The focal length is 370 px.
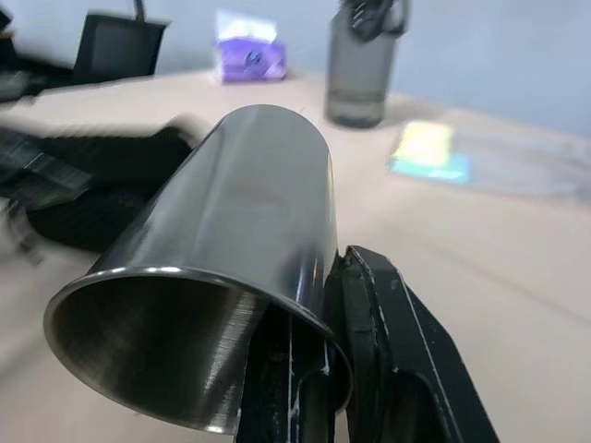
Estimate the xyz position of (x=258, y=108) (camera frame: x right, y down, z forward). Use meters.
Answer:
(-0.012, -0.040, 0.127)

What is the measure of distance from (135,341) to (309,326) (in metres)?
0.05

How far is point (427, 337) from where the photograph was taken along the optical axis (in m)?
0.06

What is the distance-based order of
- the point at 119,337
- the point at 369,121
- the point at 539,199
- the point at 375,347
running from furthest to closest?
the point at 369,121 → the point at 539,199 → the point at 119,337 → the point at 375,347

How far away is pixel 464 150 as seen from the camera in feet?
1.42

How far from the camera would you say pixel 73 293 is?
2.71 inches

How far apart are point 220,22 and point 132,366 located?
28.64 inches

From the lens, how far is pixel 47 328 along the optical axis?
66mm

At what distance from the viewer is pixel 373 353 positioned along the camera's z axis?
6.1cm

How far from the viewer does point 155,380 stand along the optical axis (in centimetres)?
9.3

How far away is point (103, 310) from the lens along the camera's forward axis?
0.269 feet

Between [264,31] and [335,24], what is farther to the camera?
[264,31]

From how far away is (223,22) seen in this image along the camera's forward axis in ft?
2.23

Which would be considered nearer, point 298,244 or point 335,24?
point 298,244

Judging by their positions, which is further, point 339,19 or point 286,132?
point 339,19

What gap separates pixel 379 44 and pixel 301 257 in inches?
16.93

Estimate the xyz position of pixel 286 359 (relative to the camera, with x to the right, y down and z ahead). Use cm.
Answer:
(-0.1, 2.3, 6.0)

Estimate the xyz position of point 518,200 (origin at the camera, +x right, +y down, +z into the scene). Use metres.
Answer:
(0.212, -0.020, 0.340)

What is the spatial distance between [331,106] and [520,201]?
0.26 meters

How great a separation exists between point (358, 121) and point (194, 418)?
1.428ft

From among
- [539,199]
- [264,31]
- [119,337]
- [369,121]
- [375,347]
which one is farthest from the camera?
[264,31]

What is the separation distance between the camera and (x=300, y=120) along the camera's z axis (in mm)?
129
